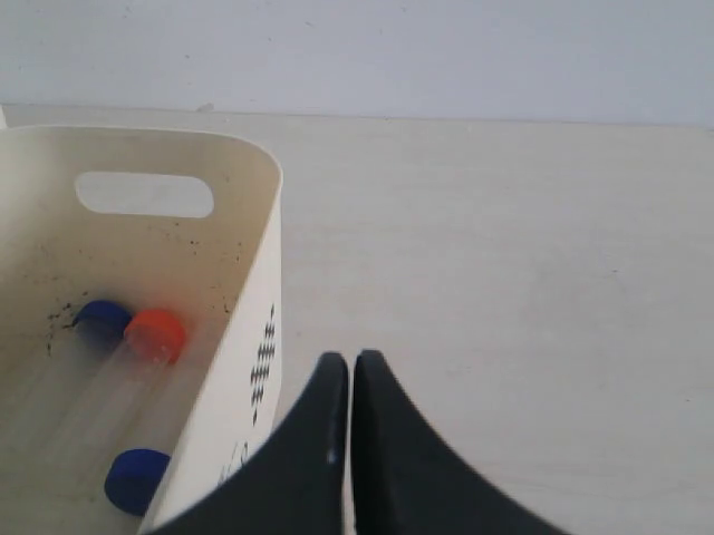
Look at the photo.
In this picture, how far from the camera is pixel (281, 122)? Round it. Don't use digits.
Sixty-six centimetres

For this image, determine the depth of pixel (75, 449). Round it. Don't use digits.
Twenty-nine centimetres

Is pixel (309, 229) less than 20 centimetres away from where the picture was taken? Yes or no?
No

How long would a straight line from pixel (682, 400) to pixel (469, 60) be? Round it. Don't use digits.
Forty-two centimetres

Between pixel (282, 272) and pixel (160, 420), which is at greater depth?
Pixel (282, 272)

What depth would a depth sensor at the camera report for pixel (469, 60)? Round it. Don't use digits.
Sixty-two centimetres

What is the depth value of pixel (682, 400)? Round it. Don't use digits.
Thirty-four centimetres

